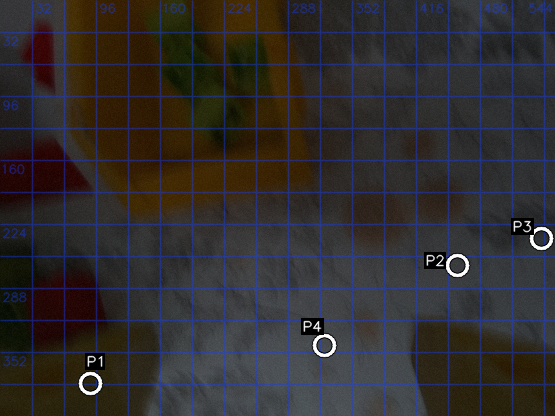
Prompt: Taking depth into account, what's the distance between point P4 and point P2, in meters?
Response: Somewhere around 0.094 m.

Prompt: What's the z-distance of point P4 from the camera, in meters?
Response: The camera is 0.212 m from point P4.

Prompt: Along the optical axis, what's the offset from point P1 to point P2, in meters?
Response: 0.137 m.

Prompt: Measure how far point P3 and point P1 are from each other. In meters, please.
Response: roughly 0.228 m

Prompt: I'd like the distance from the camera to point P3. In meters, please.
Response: The camera is 0.192 m from point P3.

